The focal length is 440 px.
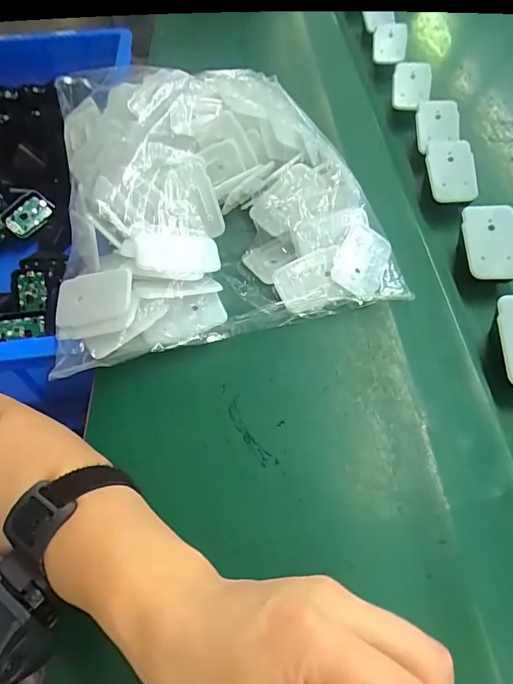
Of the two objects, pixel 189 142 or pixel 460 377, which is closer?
pixel 460 377

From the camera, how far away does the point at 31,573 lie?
231mm

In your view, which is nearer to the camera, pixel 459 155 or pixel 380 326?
pixel 380 326

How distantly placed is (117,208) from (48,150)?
35.4 cm

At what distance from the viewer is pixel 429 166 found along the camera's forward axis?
0.42 metres

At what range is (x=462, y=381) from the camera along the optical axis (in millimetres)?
319

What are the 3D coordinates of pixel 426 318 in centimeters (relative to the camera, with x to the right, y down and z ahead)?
(13.4, -1.8, 34.8)

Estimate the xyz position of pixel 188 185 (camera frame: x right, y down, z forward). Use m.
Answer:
(-0.060, -0.137, 0.387)

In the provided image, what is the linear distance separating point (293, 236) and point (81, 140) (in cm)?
24.0

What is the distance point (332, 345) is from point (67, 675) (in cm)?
28.3

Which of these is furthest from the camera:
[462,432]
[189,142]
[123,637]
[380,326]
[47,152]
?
[47,152]

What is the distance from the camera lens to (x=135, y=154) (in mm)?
370

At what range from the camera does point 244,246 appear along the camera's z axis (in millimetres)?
412

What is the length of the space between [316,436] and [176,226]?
209mm

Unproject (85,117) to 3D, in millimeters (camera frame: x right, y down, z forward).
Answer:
(-175, -229, 451)

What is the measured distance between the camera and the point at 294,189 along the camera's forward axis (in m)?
0.36

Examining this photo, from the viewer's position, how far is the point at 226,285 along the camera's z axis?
38.3cm

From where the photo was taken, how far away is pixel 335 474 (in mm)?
297

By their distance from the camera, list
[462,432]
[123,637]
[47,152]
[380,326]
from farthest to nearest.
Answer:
[47,152], [380,326], [462,432], [123,637]

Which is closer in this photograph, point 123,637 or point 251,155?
point 123,637

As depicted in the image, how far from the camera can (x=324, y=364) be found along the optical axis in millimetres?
343

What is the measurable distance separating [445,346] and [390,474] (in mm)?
109

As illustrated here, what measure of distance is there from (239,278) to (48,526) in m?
0.25
